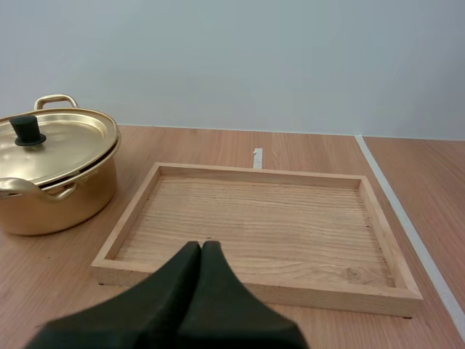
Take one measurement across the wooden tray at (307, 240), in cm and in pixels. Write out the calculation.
True span: about 25.9 cm
Opposite edges: (120, 219), (399, 248)
Span in the image = sqrt((399 - 120)^2 + (248 - 219)^2) = 281 px
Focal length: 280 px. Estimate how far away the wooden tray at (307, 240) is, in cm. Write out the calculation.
Distance = focal length * true span / span in the image = 280 * 25.9 / 281 = 25.8 cm
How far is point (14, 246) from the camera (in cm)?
27.7
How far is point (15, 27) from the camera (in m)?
0.420
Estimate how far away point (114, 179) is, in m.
0.330
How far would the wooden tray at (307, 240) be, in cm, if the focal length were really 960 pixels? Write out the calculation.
Distance = focal length * true span / span in the image = 960 * 25.9 / 281 = 88.5 cm
